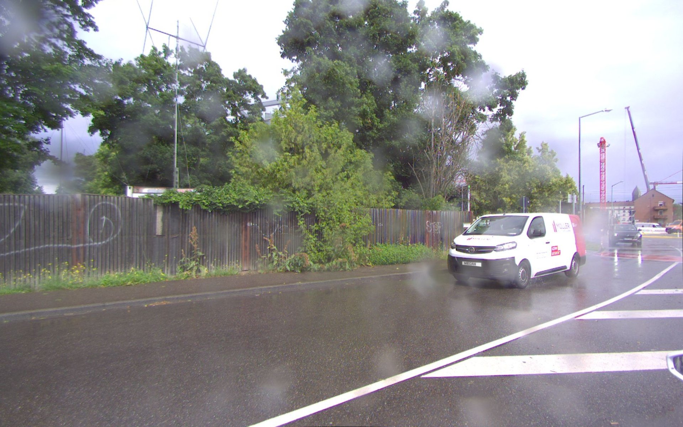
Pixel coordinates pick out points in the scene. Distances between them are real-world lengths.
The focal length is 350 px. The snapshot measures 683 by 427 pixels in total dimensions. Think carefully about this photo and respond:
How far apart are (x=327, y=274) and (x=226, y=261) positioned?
9.93 ft

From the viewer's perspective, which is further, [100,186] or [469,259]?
[100,186]

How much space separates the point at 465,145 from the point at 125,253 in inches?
581

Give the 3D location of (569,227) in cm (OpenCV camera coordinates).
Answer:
(692, 35, 1075)

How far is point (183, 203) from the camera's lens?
9.23 m

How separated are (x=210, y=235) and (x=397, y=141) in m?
10.5

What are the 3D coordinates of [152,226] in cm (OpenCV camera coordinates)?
(-496, 27, 906)

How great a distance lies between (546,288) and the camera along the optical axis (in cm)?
912

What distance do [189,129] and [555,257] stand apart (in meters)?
24.1

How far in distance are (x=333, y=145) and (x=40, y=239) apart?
1003cm

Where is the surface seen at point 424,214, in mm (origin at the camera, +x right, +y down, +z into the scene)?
(3513, -67, 15199)

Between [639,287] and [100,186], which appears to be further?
[100,186]

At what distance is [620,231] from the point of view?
28048 mm

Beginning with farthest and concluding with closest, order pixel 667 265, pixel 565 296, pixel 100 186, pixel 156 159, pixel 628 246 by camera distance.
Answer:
pixel 100 186
pixel 628 246
pixel 156 159
pixel 667 265
pixel 565 296

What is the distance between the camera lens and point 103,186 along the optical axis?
38.4 m

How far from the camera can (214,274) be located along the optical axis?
948cm

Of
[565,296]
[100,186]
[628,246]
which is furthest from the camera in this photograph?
[100,186]

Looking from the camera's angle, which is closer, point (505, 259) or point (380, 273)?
point (505, 259)

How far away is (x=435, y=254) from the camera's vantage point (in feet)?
48.1

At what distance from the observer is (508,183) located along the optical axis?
1321 inches

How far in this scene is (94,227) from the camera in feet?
27.4

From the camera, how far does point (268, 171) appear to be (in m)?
15.1

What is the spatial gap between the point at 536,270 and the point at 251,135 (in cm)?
1169
